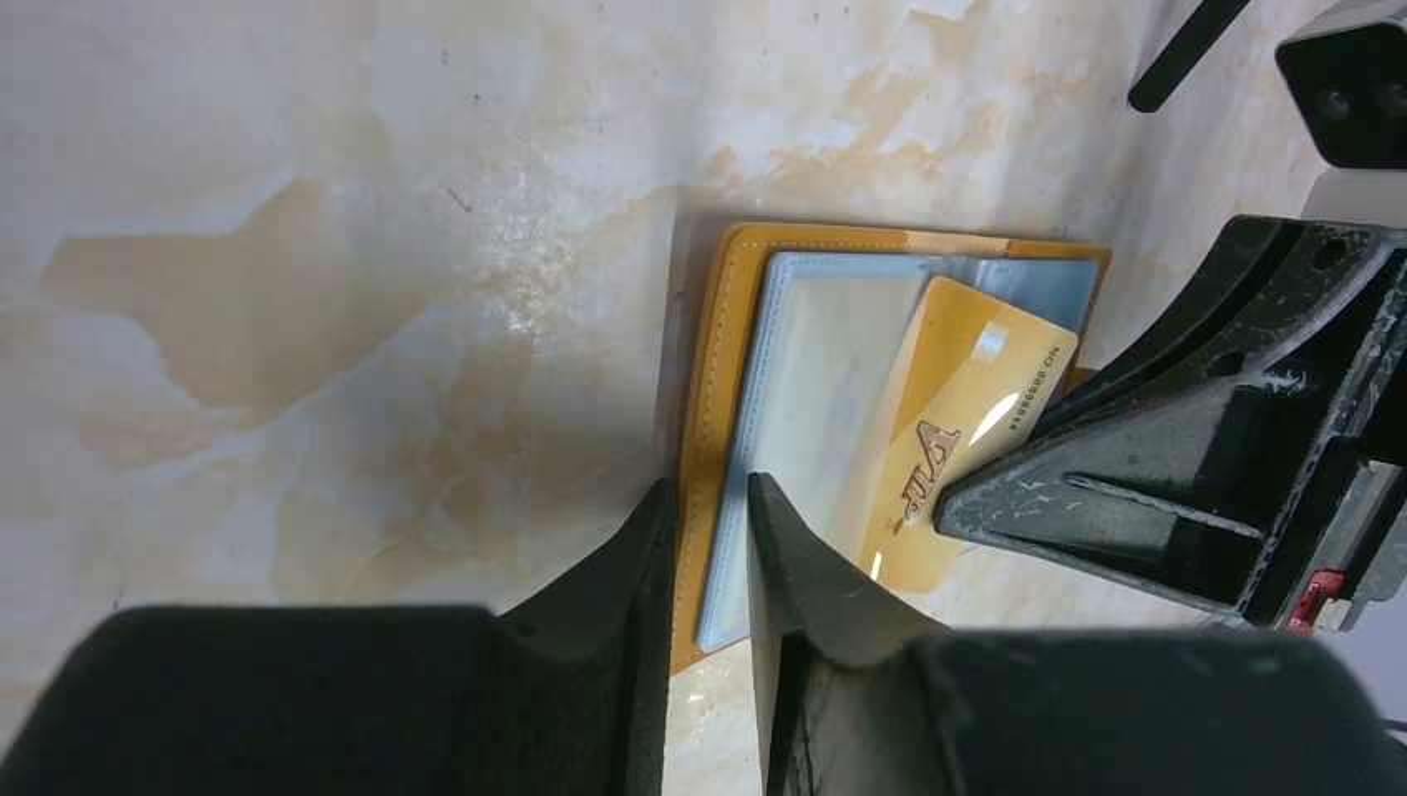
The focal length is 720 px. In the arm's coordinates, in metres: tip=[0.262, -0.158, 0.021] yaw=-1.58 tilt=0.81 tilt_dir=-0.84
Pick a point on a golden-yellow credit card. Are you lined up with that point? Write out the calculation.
Golden-yellow credit card: at (989, 364)
Spot straight below the gripper: (705, 485)
Offset right in the image ≈ 0.081 m
Offset up in the image ≈ 0.015 m
Image right, in the arm's axes = (cos(yaw), sin(yaw)) = (cos(-1.58), sin(-1.58)) = (-0.009, -1.000)
Image up, in the arm's axes = (-sin(yaw), cos(yaw)) = (1.000, -0.009)
Move = offset right * image right + offset up * image up = 0.081 * (-0.009, -1.000) + 0.015 * (1.000, -0.009) = (0.014, -0.081) m
Goal = tip + move = (0.262, -0.158) + (0.014, -0.081) = (0.276, -0.239) m
Length of the move = sqrt(0.014^2 + (-0.081)^2) = 0.082 m
Lined up (within 0.02 m)? 0.082 >= 0.02, so no
